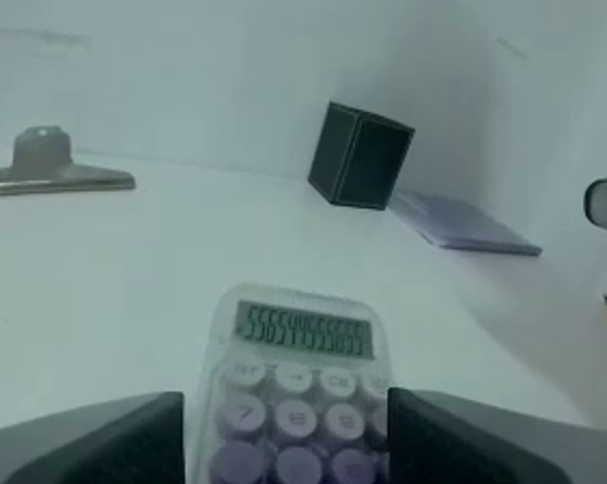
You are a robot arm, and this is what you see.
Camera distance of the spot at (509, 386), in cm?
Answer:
21 centimetres.
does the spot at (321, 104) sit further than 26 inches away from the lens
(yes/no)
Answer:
No.
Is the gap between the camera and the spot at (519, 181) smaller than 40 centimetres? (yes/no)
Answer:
No.
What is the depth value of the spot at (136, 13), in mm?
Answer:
313 millimetres.
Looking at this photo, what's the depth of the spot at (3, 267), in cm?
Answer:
18 centimetres.
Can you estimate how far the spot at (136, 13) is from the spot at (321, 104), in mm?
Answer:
269 millimetres.
